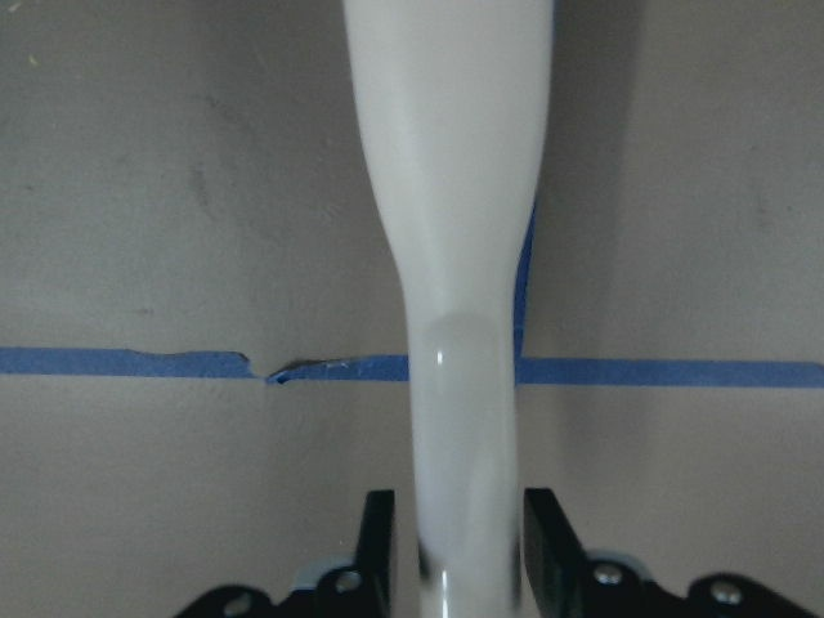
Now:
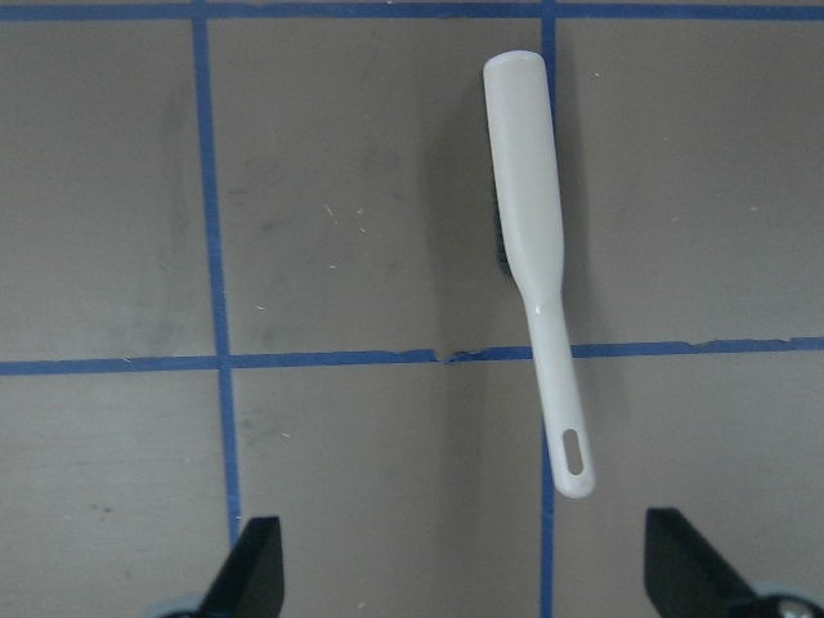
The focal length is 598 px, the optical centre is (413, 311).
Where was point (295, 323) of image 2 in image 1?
out of view
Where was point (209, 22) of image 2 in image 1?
out of view
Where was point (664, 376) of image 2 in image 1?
[754, 429]
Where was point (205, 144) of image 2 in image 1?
out of view
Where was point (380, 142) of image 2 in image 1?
out of view
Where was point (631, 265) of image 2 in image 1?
[730, 184]
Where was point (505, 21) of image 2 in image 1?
out of view
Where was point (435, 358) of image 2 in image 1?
[247, 371]
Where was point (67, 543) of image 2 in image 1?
out of view
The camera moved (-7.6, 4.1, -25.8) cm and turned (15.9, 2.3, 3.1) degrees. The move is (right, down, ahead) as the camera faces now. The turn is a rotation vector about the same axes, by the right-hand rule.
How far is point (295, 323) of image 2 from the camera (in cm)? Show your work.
In image 1: out of view, so can't triangulate
Depth by eye ≈ 42.9 cm
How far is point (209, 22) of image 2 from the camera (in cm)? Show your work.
In image 1: out of view, so can't triangulate
Depth by eye ≈ 39.6 cm
